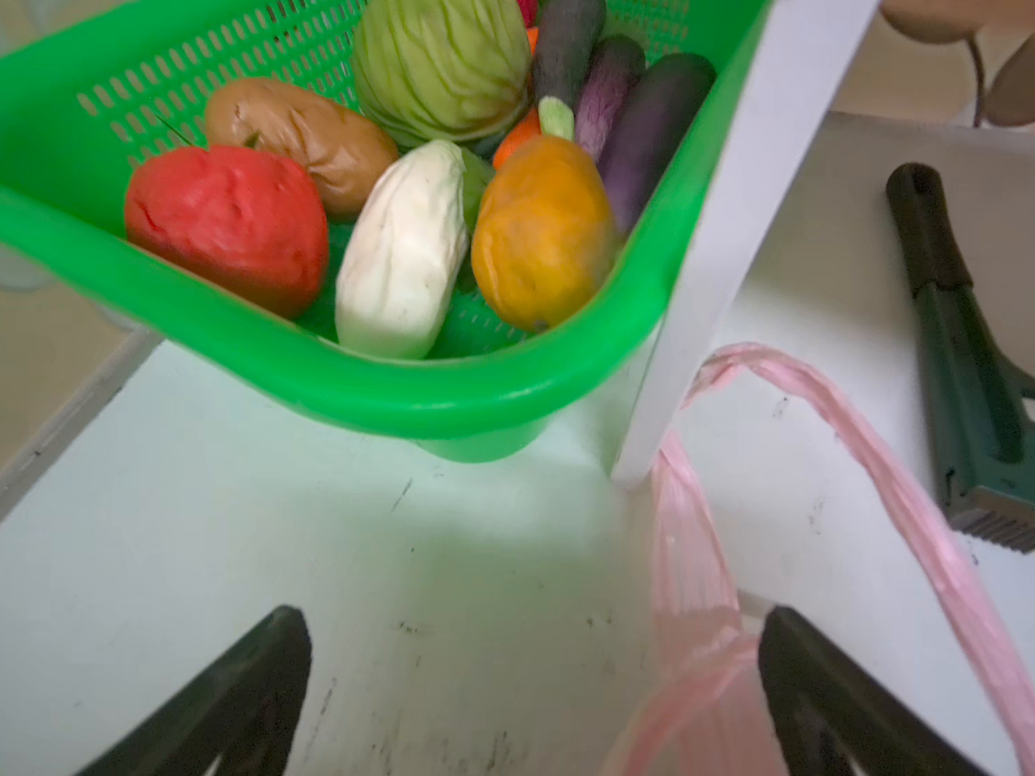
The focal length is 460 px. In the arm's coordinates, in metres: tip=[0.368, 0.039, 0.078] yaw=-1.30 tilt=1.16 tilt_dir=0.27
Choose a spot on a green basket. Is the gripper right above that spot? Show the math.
Green basket: at (23, 147)
Spot straight below the gripper: (530, 690)
Offset right in the picture ~ -0.193 m
Offset up in the picture ~ 0.153 m
Picture right, in the arm's axes = (cos(yaw), sin(yaw)) = (cos(-1.30), sin(-1.30)) = (0.267, -0.964)
Picture up, in the arm's axes = (-sin(yaw), cos(yaw)) = (0.964, 0.267)
Move = offset right * picture right + offset up * picture up = -0.193 * (0.267, -0.964) + 0.153 * (0.964, 0.267) = (0.096, 0.227) m
New position = tip + move = (0.368, 0.039) + (0.096, 0.227) = (0.464, 0.266) m
Length of the move = sqrt(0.096**2 + 0.227**2) = 0.246 m
Lined up (within 0.02 m)? 0.246 >= 0.02, so no
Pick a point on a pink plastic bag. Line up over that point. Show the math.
Pink plastic bag: at (706, 709)
Spot straight below the gripper: (530, 690)
Offset right in the picture ~ 0.055 m
Offset up in the picture ~ -0.005 m
Picture right, in the arm's axes = (cos(yaw), sin(yaw)) = (cos(-1.30), sin(-1.30)) = (0.267, -0.964)
Picture up, in the arm's axes = (-sin(yaw), cos(yaw)) = (0.964, 0.267)
Move = offset right * picture right + offset up * picture up = 0.055 * (0.267, -0.964) + (-0.005) * (0.964, 0.267) = (0.010, -0.054) m
New position = tip + move = (0.368, 0.039) + (0.010, -0.054) = (0.378, -0.015) m
Length of the move = sqrt(0.010**2 + (-0.054)**2) = 0.055 m
Lined up already (within 0.02 m)? 0.055 >= 0.02, so no
